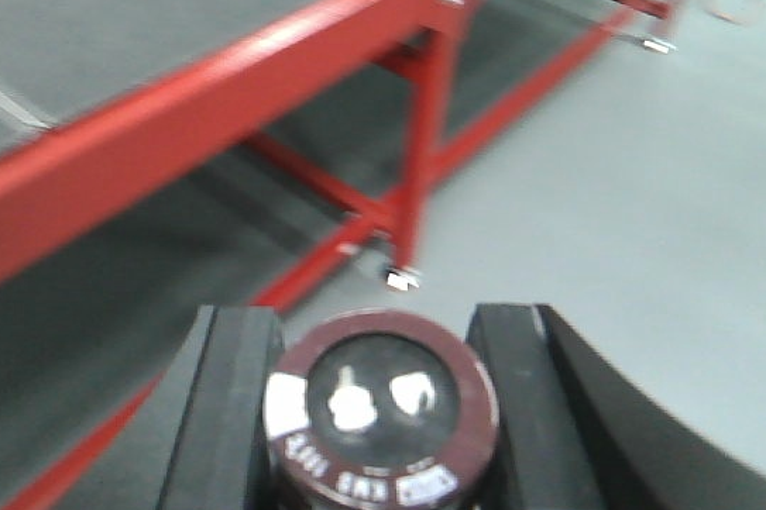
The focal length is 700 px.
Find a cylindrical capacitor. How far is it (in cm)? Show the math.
Position in the image: (381, 410)
Endpoints: (264, 419), (497, 419)
Size in the image = 497 - 264 = 233 px
Real size ≈ 3.0 cm
Depth = focal length * real size / size in the image = 700 * 3.0 / 233 = 9.0 cm
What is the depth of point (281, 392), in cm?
9.4
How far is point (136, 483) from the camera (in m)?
0.08
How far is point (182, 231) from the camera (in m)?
1.53
